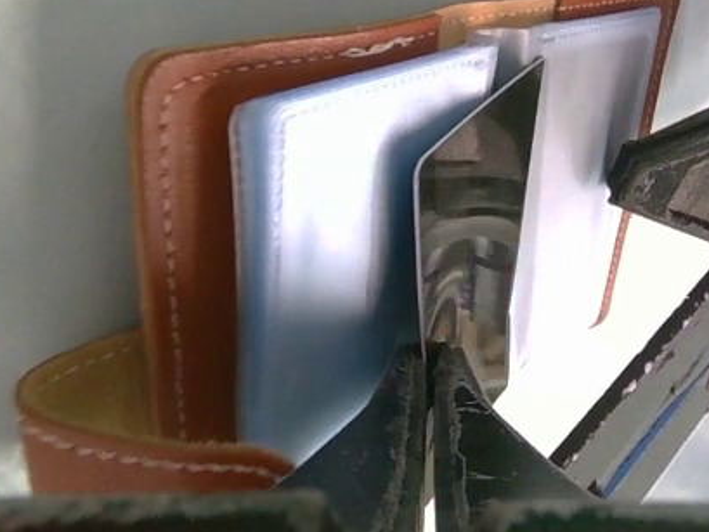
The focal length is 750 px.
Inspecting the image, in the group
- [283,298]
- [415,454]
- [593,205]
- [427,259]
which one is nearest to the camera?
[415,454]

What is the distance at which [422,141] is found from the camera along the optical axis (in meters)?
0.13

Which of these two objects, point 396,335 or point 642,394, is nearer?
point 396,335

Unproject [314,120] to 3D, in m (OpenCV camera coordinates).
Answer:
(-0.005, -0.021, 0.111)

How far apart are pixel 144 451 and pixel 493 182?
0.09m

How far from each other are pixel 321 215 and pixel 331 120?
0.01m

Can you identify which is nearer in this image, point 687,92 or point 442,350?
point 442,350

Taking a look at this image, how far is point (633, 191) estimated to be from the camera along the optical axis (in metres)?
0.18

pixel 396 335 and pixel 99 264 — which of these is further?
pixel 396 335

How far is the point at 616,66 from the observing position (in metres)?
0.18

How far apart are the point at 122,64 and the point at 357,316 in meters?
0.06

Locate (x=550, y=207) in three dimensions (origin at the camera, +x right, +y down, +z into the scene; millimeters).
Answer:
(47, -14, 174)

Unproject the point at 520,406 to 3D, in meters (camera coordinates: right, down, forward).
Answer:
(0.054, 0.045, 0.234)

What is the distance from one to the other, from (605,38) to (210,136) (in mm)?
107

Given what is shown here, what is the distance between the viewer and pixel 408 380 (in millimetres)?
120

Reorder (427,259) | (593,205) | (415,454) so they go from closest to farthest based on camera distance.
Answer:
1. (415,454)
2. (427,259)
3. (593,205)

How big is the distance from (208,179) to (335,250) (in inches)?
1.03

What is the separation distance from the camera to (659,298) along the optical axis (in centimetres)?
29.4

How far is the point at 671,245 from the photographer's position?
0.28 metres

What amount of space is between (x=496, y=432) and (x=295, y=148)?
0.162ft

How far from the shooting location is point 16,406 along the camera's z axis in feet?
0.36

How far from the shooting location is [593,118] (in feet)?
0.58

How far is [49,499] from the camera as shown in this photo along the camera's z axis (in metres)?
0.04
